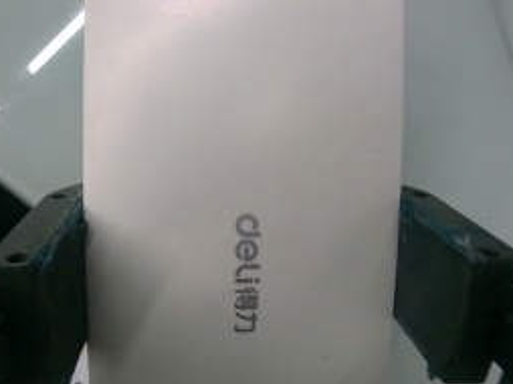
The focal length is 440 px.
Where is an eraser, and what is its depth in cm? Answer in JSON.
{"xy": [239, 182], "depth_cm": 8.6}
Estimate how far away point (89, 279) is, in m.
0.087
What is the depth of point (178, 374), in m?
0.088
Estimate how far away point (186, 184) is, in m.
0.086
